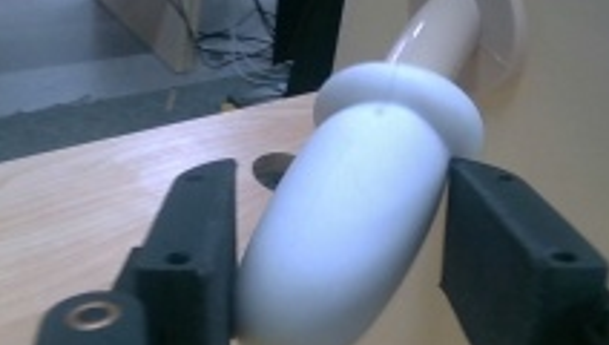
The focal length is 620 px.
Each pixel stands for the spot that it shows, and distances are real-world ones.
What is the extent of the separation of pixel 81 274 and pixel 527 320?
28.9 cm

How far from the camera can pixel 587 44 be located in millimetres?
140

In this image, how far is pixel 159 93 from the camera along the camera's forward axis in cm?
162.4

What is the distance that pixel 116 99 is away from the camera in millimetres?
1567

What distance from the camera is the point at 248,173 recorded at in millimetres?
426

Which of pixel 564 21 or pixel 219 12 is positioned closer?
pixel 564 21

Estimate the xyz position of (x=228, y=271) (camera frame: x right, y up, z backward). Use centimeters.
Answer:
(-1.1, -1.4, -8.5)

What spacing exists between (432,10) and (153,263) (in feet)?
0.365

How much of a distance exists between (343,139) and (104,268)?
10.21 inches

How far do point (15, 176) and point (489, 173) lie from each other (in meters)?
0.344

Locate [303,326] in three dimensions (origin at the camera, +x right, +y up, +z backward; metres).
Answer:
(0.000, -0.021, -0.085)

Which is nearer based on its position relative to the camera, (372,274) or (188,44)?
(372,274)

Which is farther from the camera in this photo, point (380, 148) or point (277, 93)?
point (277, 93)

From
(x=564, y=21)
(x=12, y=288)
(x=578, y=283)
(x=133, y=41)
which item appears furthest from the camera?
(x=133, y=41)

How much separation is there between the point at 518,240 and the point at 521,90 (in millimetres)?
83

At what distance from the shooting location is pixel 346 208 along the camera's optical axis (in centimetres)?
9.2

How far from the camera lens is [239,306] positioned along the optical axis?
0.088 meters

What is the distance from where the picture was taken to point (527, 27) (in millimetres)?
150

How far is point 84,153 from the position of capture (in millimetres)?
407

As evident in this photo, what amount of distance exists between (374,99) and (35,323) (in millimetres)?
242

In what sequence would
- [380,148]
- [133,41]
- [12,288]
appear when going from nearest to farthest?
[380,148]
[12,288]
[133,41]

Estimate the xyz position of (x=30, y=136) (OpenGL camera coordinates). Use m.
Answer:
(-0.617, 0.081, -1.370)

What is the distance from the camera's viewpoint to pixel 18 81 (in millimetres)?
1529
